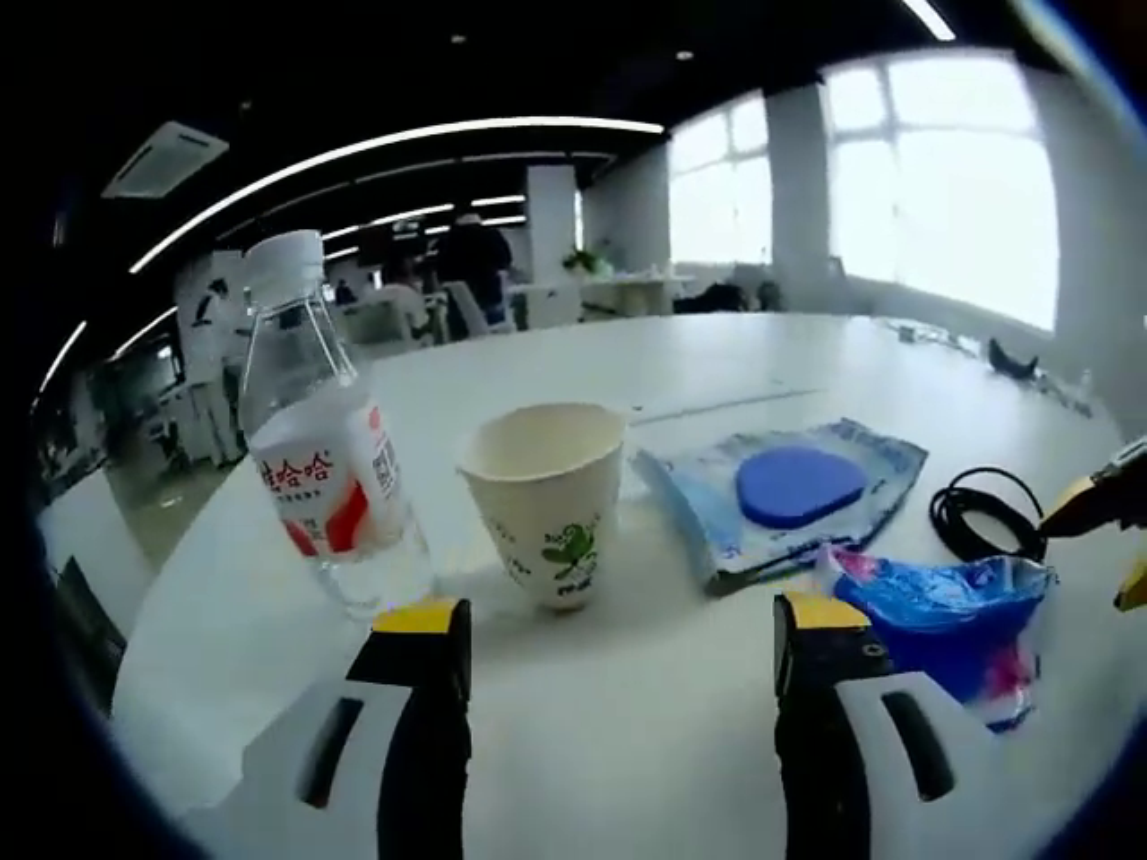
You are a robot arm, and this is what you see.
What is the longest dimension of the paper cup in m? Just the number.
0.086
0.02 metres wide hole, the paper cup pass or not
No.
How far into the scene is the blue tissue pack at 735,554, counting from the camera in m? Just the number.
0.181
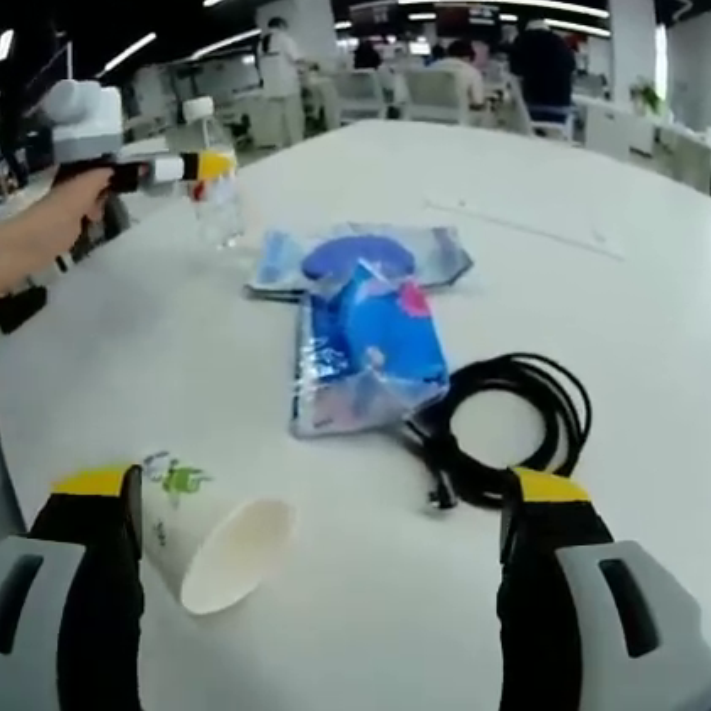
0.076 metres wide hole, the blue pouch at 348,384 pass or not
No.
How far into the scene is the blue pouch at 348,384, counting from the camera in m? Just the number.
0.198
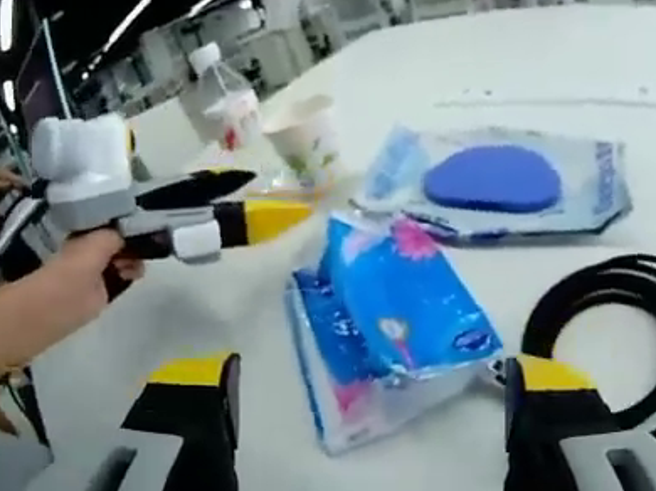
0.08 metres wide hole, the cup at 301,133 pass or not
Yes.
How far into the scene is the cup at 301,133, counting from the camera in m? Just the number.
0.301
